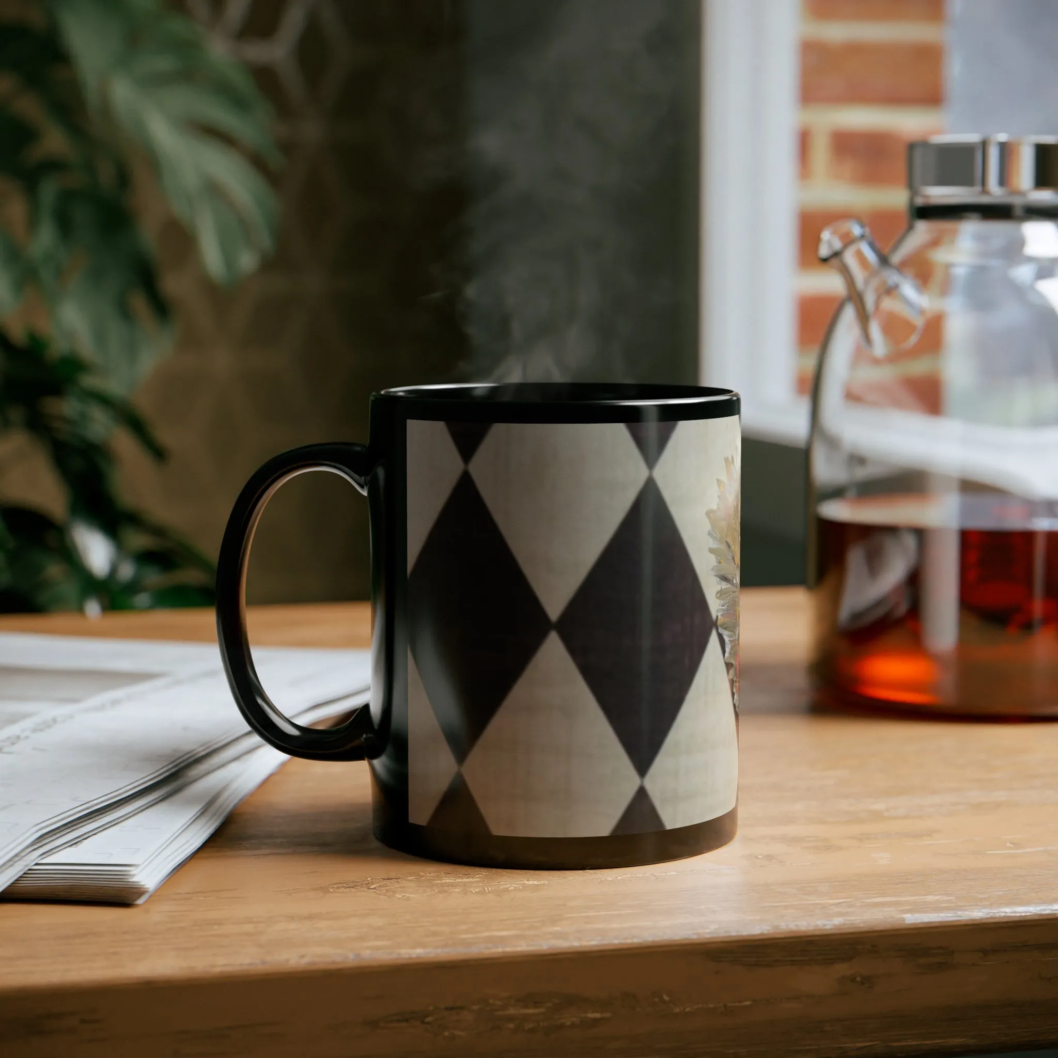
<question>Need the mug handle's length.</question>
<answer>67 millimeters</answer>
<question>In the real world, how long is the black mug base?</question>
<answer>76 millimeters</answer>
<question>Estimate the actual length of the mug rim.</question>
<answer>81 millimeters</answer>
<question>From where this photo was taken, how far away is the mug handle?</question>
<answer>477 millimeters</answer>
